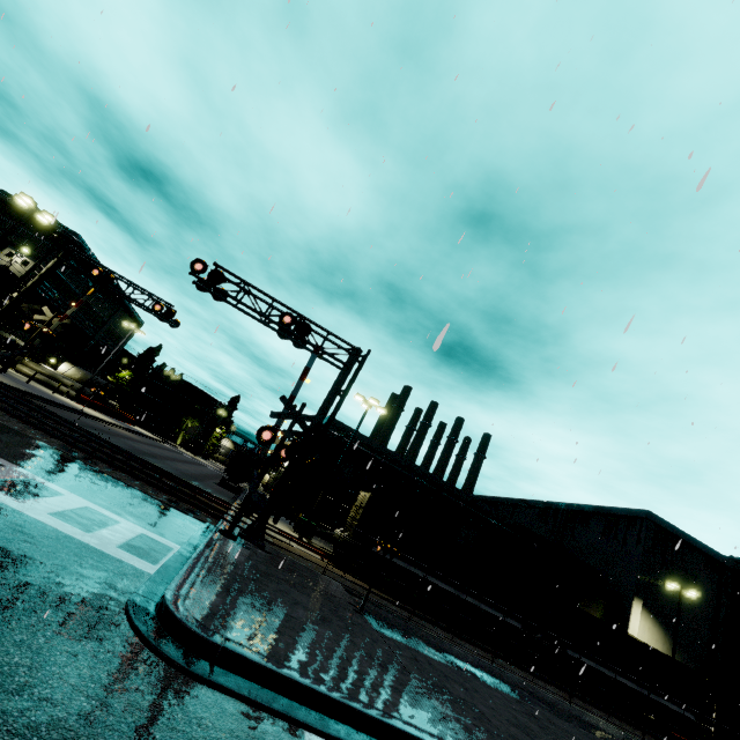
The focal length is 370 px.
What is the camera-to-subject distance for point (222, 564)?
875 centimetres

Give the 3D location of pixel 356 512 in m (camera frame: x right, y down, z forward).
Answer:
(-0.79, 8.47, 21.95)

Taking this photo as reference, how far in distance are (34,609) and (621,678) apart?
3093 centimetres

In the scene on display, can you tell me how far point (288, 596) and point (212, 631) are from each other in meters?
4.35

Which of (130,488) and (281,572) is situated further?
(130,488)

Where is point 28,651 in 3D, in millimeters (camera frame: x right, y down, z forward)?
(-3293, 2714, 3566)

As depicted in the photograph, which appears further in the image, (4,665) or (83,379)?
(83,379)

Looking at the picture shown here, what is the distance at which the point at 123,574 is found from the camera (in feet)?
20.5

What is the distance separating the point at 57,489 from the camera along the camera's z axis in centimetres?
881

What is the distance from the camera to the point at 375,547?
20578 millimetres

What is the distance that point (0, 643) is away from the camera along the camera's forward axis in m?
3.49

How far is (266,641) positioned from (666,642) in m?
44.0

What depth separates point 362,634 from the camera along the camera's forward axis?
919 cm

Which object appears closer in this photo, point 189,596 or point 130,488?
point 189,596

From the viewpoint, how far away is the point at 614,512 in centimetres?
3806

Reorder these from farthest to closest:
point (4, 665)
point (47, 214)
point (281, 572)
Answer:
point (47, 214) → point (281, 572) → point (4, 665)

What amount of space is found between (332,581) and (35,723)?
1281 centimetres

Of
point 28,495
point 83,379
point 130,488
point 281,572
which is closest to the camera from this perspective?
point 28,495

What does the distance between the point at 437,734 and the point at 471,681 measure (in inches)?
219

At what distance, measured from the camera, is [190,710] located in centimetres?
392

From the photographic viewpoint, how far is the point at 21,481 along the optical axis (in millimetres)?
8078

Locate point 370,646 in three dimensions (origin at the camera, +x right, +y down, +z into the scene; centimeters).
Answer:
(1, 636, 849)

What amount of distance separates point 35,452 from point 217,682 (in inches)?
420
